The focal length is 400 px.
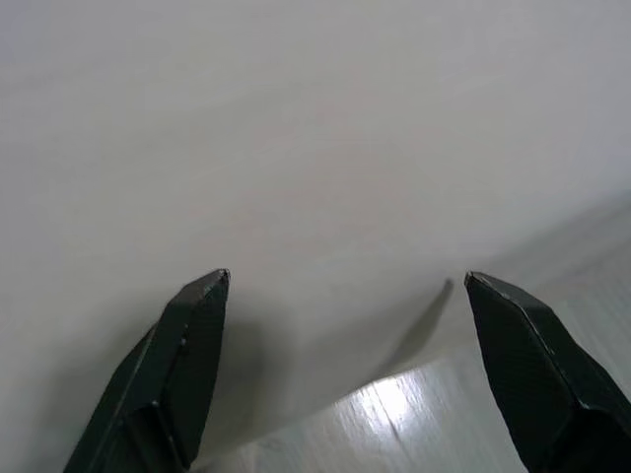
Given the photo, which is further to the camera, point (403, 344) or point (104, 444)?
point (403, 344)

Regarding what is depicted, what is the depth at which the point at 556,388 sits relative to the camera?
2.74 inches

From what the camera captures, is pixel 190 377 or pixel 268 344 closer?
pixel 190 377

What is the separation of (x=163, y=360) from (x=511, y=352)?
0.071 m

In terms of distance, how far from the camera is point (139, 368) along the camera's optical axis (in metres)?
0.071

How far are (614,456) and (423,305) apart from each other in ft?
0.195

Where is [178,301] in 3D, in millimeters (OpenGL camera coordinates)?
(-29, -15, -85)

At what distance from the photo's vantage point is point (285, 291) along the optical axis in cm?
11.6

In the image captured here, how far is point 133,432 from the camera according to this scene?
0.066 metres

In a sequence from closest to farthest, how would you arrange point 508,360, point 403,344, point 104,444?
point 104,444, point 508,360, point 403,344

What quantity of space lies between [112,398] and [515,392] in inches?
3.06

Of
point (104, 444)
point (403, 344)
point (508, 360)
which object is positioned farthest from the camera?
point (403, 344)

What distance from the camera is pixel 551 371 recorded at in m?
0.071

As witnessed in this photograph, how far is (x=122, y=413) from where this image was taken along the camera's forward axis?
64 mm

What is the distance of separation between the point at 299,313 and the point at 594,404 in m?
0.071

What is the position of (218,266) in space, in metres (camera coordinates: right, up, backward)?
(-0.029, -0.010, -0.118)

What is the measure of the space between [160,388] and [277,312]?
0.152 ft

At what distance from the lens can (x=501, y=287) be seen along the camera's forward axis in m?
0.097

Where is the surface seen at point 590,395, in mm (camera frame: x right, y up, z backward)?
(45, -27, -65)

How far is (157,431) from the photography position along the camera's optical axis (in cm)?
6.8

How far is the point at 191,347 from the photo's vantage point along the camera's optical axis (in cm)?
7.9

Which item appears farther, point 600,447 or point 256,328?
point 256,328

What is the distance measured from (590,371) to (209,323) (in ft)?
0.246
